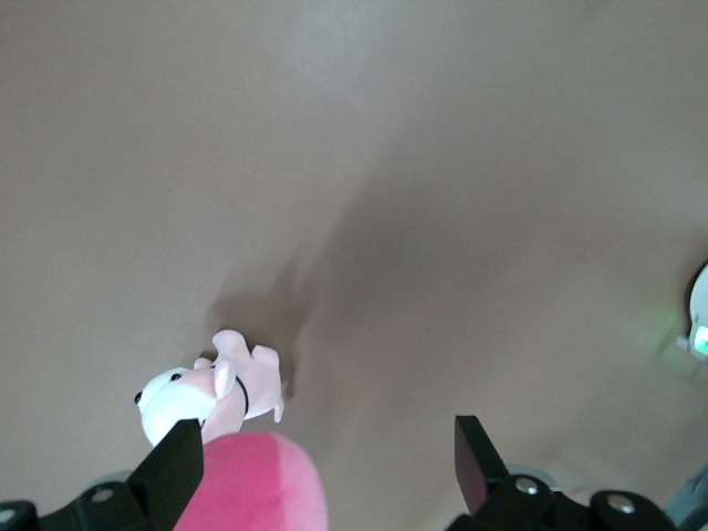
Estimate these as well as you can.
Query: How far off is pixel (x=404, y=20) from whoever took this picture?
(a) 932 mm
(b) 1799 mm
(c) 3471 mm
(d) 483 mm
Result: (d) 483 mm
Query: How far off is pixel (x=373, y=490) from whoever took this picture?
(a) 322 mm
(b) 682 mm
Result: (b) 682 mm
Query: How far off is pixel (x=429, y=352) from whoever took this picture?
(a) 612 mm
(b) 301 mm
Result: (a) 612 mm
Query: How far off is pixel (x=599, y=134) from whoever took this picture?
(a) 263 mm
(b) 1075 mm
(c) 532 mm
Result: (c) 532 mm
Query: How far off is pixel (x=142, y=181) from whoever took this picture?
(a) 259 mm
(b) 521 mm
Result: (b) 521 mm
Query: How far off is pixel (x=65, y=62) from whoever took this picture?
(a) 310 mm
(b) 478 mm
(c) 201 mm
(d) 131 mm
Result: (b) 478 mm
